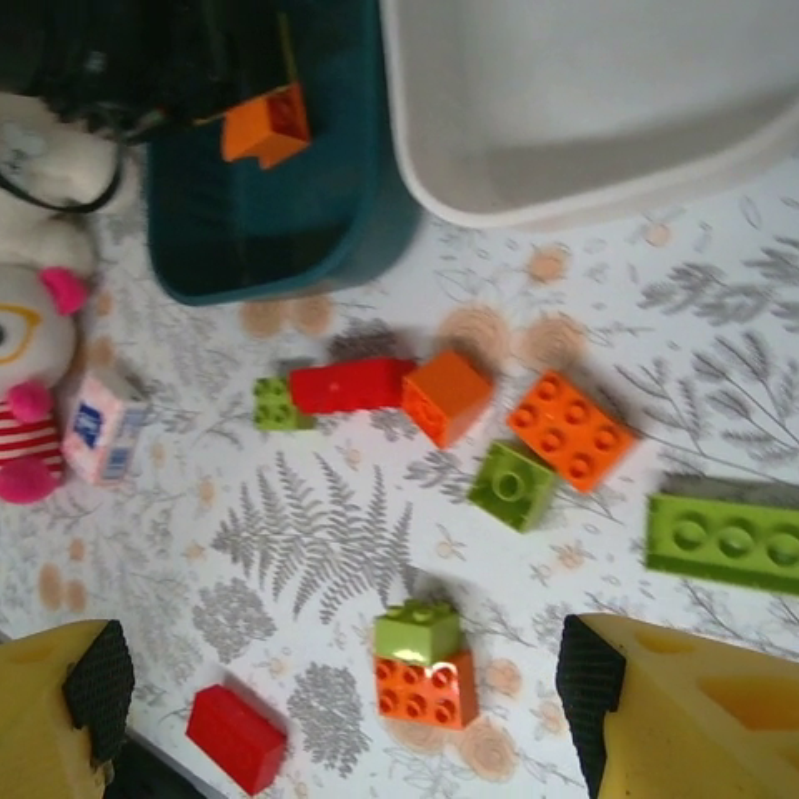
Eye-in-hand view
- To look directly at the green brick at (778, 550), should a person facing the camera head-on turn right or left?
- left
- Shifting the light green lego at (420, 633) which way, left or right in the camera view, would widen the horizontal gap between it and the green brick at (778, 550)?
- left
